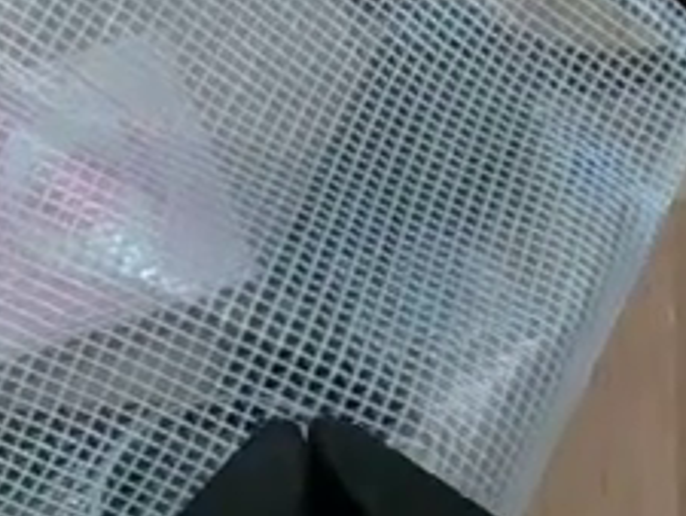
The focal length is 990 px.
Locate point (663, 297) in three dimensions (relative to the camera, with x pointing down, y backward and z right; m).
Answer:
(0.010, -0.257, 0.079)

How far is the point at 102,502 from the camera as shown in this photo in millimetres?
198

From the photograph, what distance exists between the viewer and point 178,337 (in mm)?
208

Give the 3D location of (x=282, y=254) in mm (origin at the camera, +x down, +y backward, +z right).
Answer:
(0, -216, -14)

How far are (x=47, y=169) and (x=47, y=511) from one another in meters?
0.075

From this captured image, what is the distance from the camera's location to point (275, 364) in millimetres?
209

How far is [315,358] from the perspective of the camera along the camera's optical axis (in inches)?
8.23

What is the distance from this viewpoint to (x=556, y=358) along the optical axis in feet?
0.708

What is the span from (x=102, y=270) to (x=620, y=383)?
0.420ft

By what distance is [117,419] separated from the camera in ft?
0.665

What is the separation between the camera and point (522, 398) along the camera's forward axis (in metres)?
0.212

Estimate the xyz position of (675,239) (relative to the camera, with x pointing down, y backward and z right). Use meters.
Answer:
(-0.004, -0.263, 0.083)

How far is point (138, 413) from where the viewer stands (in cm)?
20.4

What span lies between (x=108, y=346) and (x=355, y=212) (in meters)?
0.062

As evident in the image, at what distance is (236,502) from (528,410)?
0.142 m

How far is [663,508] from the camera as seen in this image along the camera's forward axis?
24.0 centimetres
